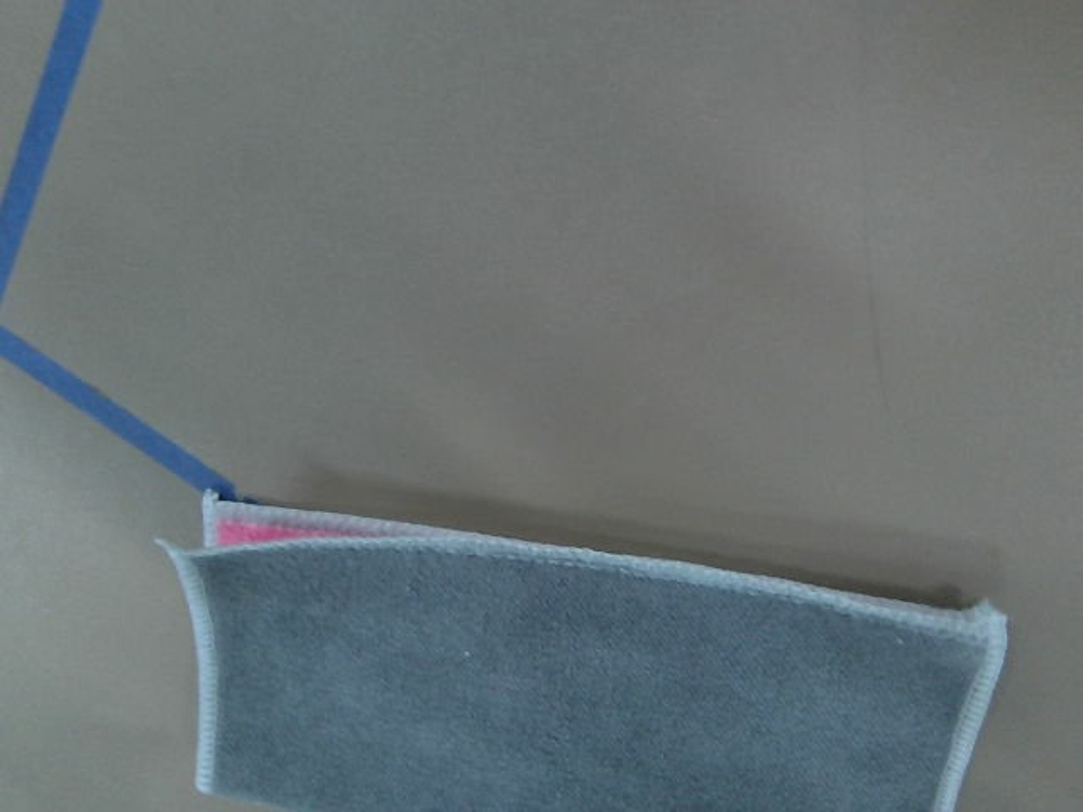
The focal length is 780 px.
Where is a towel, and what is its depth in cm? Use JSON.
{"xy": [393, 667], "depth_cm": 26.3}
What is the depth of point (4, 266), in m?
0.250
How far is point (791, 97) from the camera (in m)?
0.197
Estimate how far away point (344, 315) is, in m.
0.235
